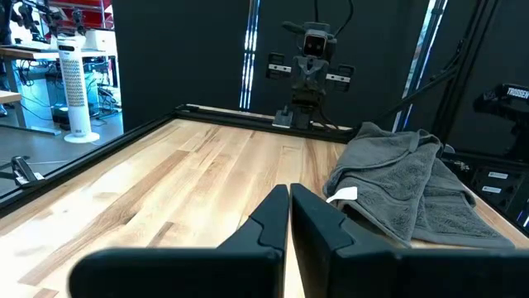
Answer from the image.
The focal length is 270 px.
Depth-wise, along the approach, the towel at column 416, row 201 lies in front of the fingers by 26.0cm.
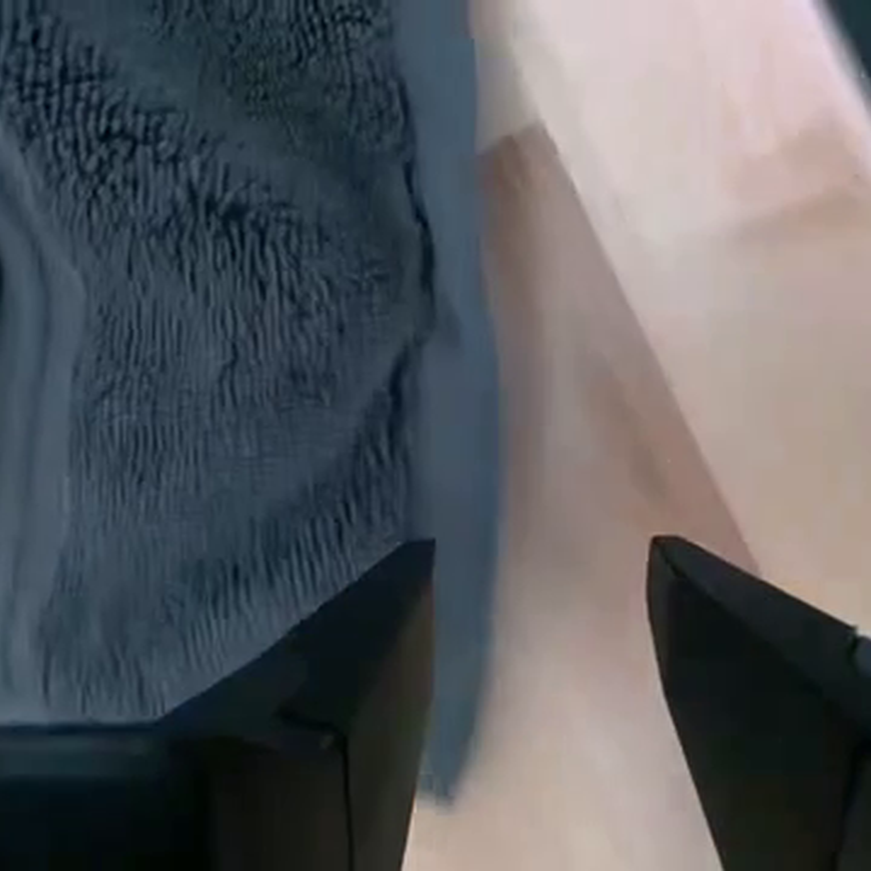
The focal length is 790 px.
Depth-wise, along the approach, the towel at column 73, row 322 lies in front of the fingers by 6.2cm.
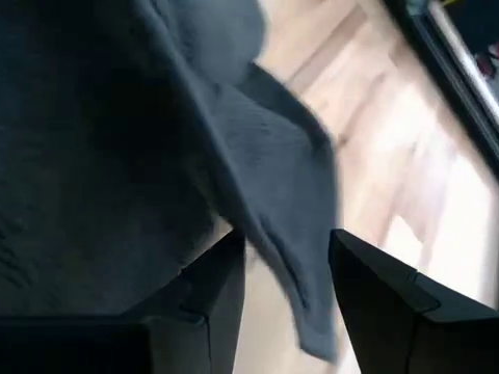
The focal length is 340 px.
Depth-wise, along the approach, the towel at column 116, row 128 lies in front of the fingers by 6.3cm.
